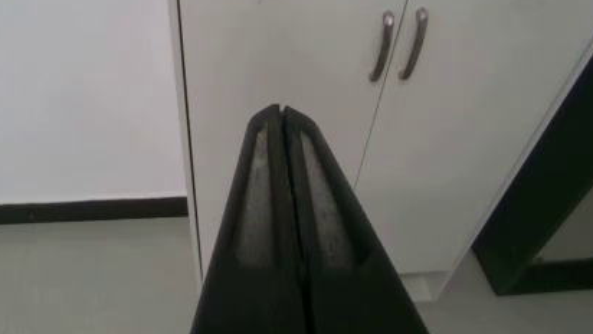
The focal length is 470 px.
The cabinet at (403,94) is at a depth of sixty-four centimetres.
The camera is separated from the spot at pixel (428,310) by one hundred thirteen centimetres.
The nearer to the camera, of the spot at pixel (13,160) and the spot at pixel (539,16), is the spot at pixel (539,16).
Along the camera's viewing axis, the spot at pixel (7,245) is one hundred nine centimetres out.
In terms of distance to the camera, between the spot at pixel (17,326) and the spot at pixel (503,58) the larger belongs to the spot at pixel (17,326).
